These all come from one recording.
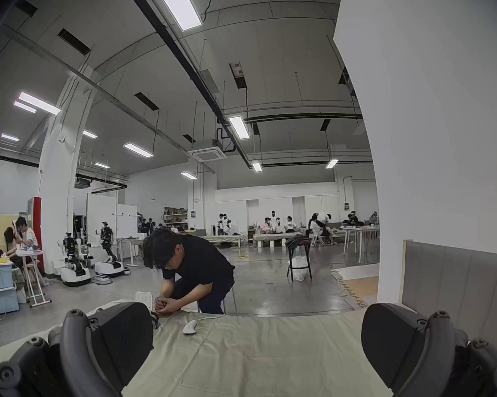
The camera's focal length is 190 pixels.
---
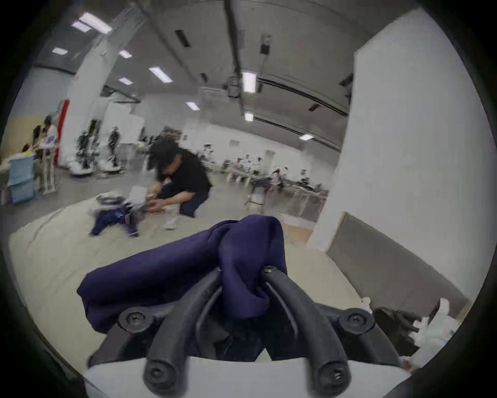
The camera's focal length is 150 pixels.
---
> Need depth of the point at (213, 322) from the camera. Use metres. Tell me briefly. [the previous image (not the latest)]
Seen from the camera, the point at (213, 322) lies at a depth of 0.84 m.
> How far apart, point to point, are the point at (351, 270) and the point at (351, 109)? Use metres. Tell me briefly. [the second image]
The point at (351, 270) and the point at (351, 109) sit about 1.63 m from each other.
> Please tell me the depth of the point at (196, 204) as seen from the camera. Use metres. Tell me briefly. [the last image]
The camera sees the point at (196, 204) at a depth of 1.25 m.
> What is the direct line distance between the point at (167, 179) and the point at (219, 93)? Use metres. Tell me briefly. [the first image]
The distance of the point at (167, 179) from the point at (219, 93) is about 5.32 m.
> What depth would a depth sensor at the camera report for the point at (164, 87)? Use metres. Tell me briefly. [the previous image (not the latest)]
The distance from the camera to the point at (164, 87) is 4.85 m.
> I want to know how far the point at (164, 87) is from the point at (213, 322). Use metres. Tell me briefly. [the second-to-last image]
distance from the point at (164, 87) to the point at (213, 322) is roughly 6.29 m
